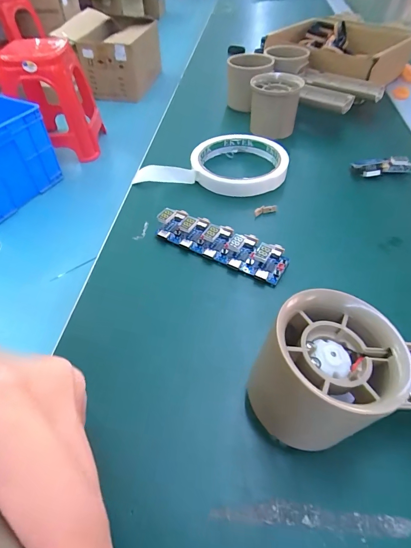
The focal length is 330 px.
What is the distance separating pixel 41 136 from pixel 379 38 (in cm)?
128.4

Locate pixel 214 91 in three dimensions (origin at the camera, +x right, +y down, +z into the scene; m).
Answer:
(0.026, -0.531, 0.943)

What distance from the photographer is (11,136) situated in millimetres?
1246

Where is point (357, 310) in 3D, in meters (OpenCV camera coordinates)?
(0.072, 0.017, 0.154)

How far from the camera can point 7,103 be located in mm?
1252

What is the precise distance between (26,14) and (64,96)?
1134 mm

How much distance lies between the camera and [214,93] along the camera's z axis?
0.951 metres

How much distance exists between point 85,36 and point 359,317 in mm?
2159

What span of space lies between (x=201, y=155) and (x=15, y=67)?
4.495 ft

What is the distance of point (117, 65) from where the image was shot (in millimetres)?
1799

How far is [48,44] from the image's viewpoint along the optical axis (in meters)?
1.436

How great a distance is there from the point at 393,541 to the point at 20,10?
2.790 m

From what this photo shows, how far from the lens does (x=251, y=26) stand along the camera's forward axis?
30.76 inches

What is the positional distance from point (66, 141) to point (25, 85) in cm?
38.9

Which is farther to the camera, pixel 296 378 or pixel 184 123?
pixel 184 123

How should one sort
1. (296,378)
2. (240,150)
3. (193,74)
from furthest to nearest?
1. (193,74)
2. (240,150)
3. (296,378)

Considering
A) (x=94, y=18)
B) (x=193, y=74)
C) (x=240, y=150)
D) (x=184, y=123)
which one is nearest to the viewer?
(x=240, y=150)

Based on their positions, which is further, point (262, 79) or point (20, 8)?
point (20, 8)

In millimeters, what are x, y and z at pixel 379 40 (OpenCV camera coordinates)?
(260, -350, 486)

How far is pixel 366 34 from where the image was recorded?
0.485 metres

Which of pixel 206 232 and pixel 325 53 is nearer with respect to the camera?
pixel 206 232

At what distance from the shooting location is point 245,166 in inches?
14.25

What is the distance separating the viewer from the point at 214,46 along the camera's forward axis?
806 mm
